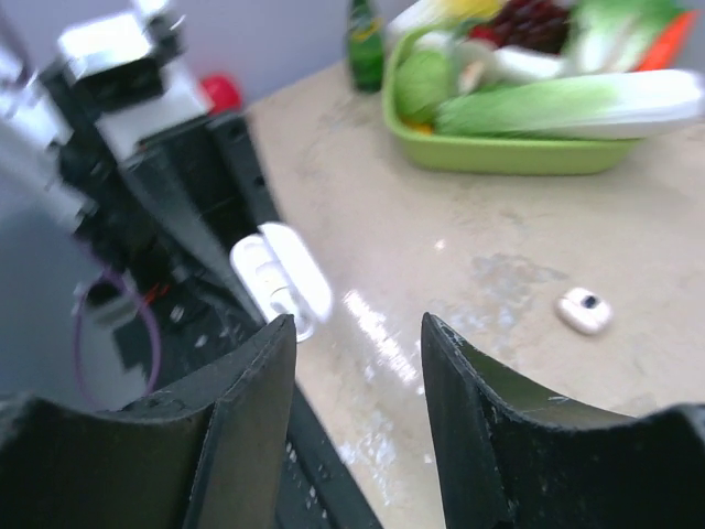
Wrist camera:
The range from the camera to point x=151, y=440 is 1.9 in.
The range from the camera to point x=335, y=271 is 22.1 in.
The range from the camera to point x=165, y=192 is 9.3 in.
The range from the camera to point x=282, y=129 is 28.4 in.
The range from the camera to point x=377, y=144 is 26.7 in.
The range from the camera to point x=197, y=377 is 3.5 in.
